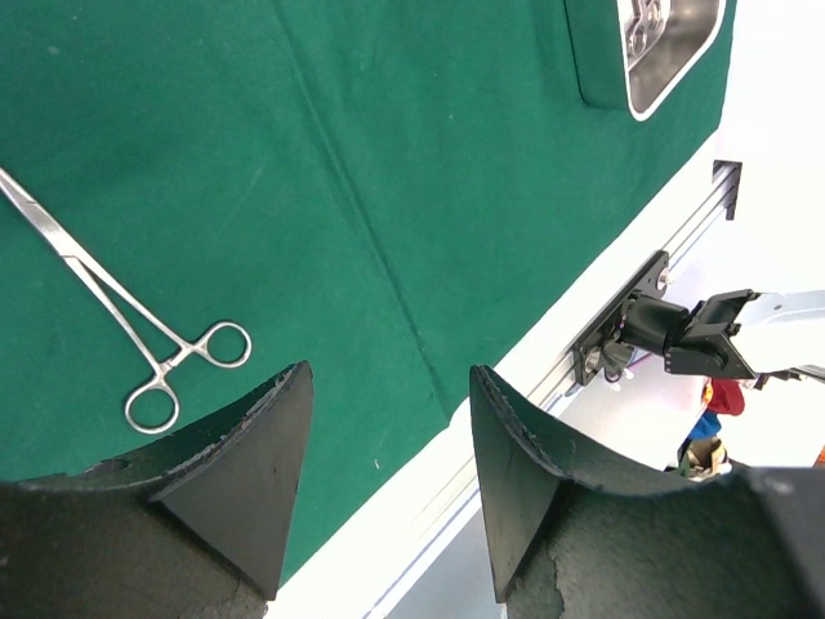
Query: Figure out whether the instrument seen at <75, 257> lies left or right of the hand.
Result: left
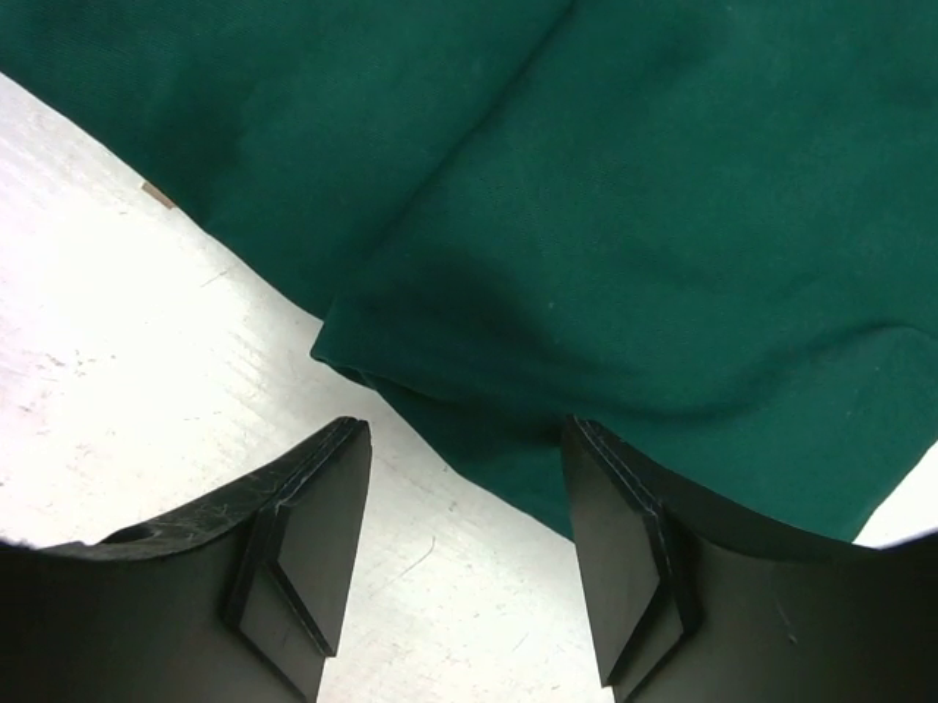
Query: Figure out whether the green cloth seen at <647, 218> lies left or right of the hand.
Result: right
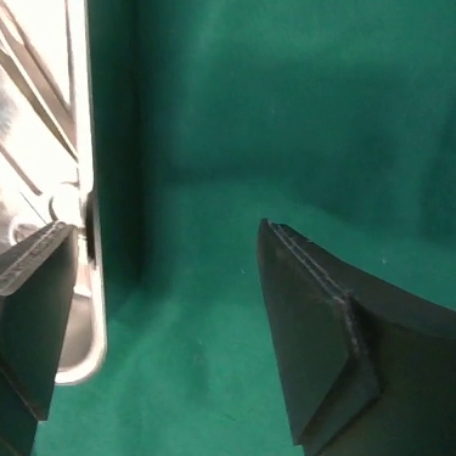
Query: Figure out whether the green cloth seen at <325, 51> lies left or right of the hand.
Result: right
